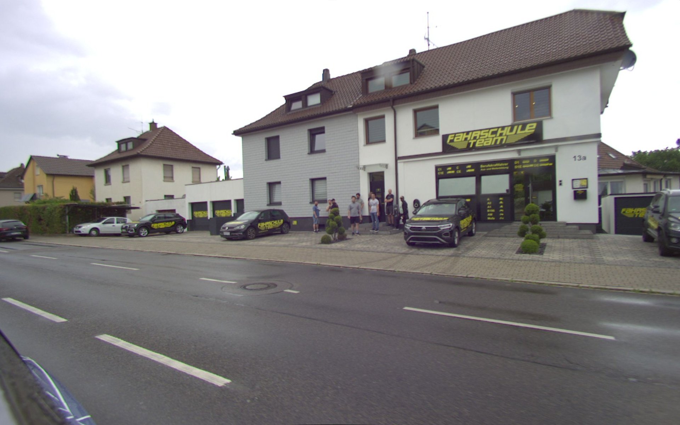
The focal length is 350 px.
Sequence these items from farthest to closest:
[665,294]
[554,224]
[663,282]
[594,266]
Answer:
[554,224]
[594,266]
[663,282]
[665,294]

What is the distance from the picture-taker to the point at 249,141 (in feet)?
77.1

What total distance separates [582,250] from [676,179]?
29.3 m

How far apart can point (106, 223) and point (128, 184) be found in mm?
5443

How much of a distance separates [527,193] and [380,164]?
22.4 ft

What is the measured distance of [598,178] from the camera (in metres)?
13.3

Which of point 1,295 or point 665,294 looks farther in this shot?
point 1,295

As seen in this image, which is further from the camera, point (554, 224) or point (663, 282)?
point (554, 224)

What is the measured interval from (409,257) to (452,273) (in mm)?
2266

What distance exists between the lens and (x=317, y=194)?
20828mm

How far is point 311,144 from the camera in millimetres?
20998

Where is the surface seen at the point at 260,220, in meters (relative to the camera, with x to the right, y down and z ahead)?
(-3.80, 0.44, 18.00)

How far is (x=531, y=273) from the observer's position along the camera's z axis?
787 cm

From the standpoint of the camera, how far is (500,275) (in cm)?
805

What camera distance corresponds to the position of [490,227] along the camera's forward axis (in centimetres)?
1538

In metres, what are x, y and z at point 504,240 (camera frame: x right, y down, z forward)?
(6.09, 1.02, 12.67)

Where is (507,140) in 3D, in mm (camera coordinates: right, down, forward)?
(7259, -2906, 14854)

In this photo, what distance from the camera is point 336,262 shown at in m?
10.7

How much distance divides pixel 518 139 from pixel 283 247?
10567 mm

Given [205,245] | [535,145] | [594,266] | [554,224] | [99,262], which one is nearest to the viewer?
[594,266]

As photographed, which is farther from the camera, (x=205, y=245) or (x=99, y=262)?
(x=205, y=245)

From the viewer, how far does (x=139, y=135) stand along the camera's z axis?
128ft

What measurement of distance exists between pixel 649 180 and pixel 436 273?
28.4 m
